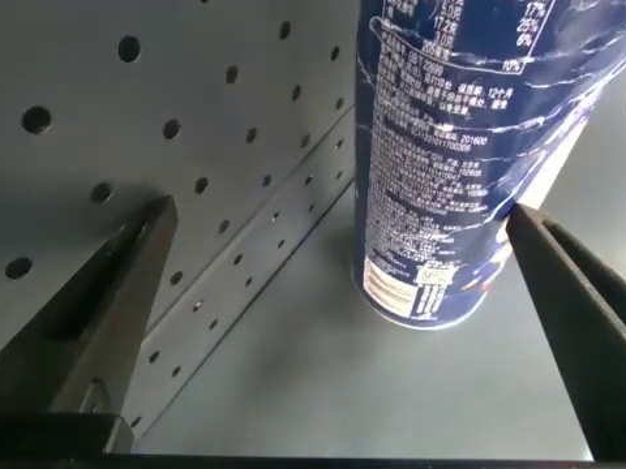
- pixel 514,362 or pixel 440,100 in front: pixel 440,100
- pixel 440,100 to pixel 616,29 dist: 33 mm
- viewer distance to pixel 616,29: 79 mm
